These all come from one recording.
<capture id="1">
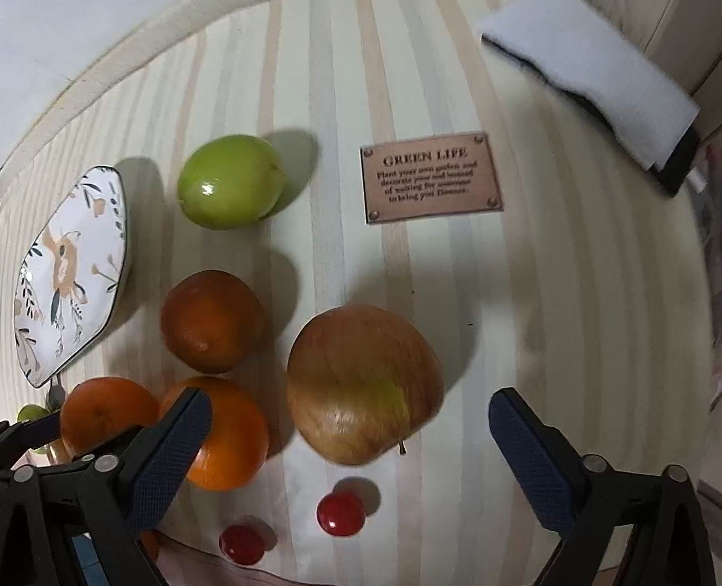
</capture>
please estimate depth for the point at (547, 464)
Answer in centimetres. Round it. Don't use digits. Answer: Seven centimetres
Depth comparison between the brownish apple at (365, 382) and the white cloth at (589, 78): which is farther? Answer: The white cloth
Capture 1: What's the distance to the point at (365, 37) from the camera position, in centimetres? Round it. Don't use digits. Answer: Twenty centimetres
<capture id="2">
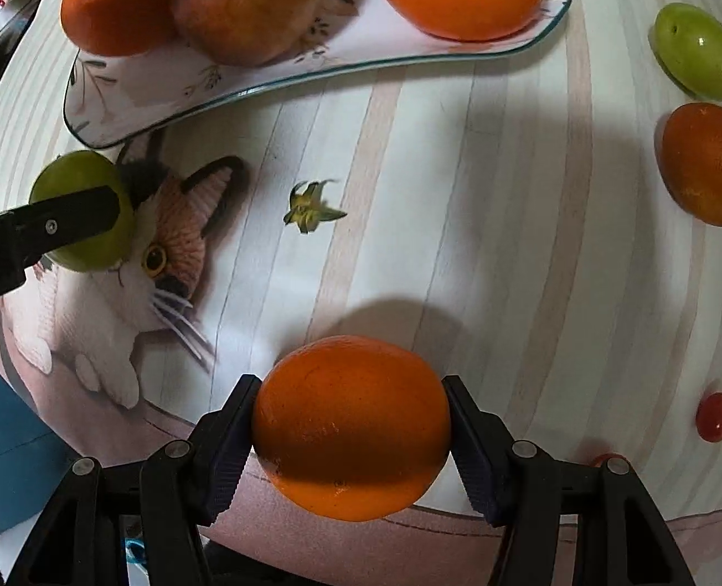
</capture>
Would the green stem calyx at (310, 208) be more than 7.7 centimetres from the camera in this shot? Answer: Yep
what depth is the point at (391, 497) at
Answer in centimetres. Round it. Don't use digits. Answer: Eight centimetres
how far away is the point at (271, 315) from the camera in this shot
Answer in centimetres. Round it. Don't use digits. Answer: Fourteen centimetres
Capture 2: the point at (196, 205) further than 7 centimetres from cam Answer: Yep
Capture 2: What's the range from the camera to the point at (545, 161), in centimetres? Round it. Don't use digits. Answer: Twelve centimetres
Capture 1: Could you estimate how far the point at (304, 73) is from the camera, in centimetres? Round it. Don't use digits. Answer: Twenty centimetres
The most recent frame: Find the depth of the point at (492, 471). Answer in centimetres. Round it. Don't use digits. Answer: Seven centimetres
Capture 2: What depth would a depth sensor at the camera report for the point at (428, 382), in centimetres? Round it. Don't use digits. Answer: Nine centimetres
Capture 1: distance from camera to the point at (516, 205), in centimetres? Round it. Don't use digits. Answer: Sixteen centimetres
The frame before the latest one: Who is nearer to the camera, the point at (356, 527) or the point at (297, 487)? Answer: The point at (356, 527)
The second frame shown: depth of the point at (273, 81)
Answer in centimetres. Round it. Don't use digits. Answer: Thirteen centimetres
